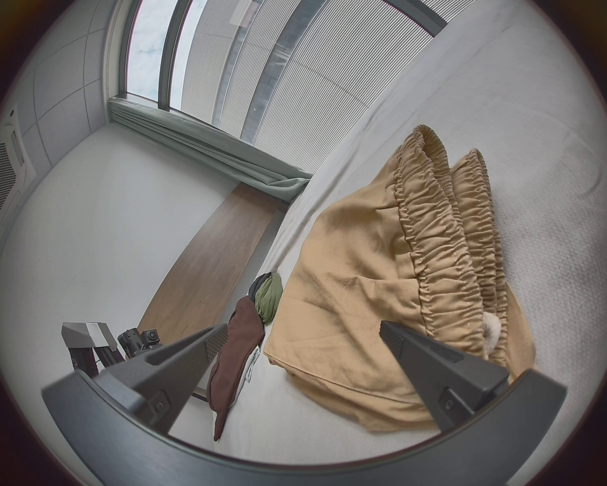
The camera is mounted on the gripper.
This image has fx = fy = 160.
### 200 cm: is pixel (279, 157) farther than that from the camera? Return a boolean.
false

### What's the depth to pixel (306, 164)? Tell me briefly.
Pixel (306, 164) sits about 111.9 cm away.

### How far is pixel (229, 291) away from pixel (279, 157)? Tell me briefly.
97.6 cm

### Guess how far pixel (292, 95) is from the lens. Tell me briefly.
78.7 cm.

### distance from camera to pixel (335, 108)? Tell me briefly.
That's 78.9 cm.

### Could you tell me how far apart pixel (322, 134) and pixel (306, 164) really are? Tell me briefly.
They're about 24.7 cm apart.

### How much distance lies between pixel (292, 95) and pixel (278, 141), point to point? Tell me briefly.
About 32.7 cm, straight-line.

### How far into the scene is pixel (278, 141), counting from the camera? Tell me briefly.
The depth is 103.3 cm.

